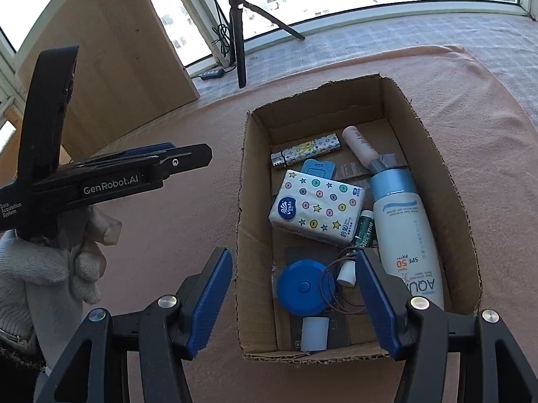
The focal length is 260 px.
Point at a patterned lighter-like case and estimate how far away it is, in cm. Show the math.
Location: (306, 153)
Edge pixels: (272, 162), (338, 140)
Apparent size = sqrt((338 - 272)**2 + (162 - 140)**2) = 70 px
Actual size ~ 8.1 cm
Depth = focal length * actual size / apparent size = 260 * 8.1 / 70 = 30.1 cm
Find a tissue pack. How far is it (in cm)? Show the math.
Location: (316, 212)
Edge pixels: (277, 196), (358, 219)
Apparent size = sqrt((358 - 277)**2 + (219 - 196)**2) = 84 px
Actual size ~ 7.4 cm
Depth = focal length * actual size / apparent size = 260 * 7.4 / 84 = 22.9 cm
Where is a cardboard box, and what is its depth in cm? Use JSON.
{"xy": [441, 197], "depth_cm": 18.2}
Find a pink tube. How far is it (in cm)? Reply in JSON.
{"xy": [359, 144], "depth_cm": 25.5}
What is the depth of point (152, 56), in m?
0.422
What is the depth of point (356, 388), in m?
0.156
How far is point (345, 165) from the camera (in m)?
0.275
